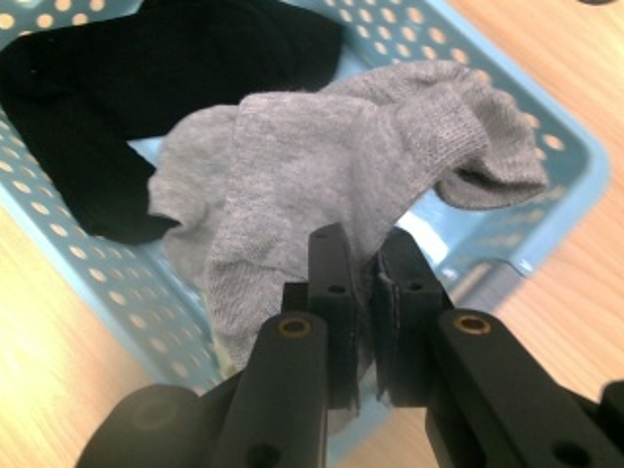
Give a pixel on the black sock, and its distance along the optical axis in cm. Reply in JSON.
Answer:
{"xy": [141, 88], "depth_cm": 27.6}

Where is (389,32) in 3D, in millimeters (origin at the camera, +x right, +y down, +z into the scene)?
(43, -112, 233)

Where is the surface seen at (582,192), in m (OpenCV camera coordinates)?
(0.116, -0.018, 0.178)

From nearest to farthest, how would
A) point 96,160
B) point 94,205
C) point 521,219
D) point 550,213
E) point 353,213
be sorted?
1. point 353,213
2. point 550,213
3. point 521,219
4. point 94,205
5. point 96,160

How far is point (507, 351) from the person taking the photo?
0.062 meters

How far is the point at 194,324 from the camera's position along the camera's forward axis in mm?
246

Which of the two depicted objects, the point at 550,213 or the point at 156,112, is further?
the point at 156,112

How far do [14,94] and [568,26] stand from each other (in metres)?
0.346

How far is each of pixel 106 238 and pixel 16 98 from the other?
10.5 centimetres

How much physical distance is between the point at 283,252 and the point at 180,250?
0.146 metres

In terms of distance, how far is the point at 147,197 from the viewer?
26.0cm

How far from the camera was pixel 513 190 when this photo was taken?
0.112m

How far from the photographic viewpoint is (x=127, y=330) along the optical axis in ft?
0.617

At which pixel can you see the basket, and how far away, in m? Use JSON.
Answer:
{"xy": [580, 184], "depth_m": 0.179}

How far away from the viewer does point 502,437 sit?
48 mm

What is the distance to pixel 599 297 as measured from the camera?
0.825 ft

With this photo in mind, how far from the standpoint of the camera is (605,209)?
25.6 centimetres

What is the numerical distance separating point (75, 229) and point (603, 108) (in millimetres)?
318

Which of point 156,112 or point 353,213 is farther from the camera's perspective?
point 156,112

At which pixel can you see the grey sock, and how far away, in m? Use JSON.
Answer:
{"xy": [355, 184], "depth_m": 0.110}
